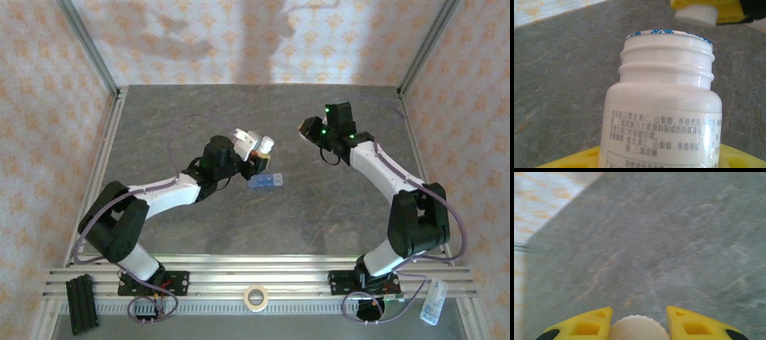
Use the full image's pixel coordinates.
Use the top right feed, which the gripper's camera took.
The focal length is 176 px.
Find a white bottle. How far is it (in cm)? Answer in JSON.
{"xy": [663, 111], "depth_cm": 5.4}
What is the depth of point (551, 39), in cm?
38.5
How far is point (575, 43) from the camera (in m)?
0.384
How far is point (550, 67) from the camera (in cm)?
32.8
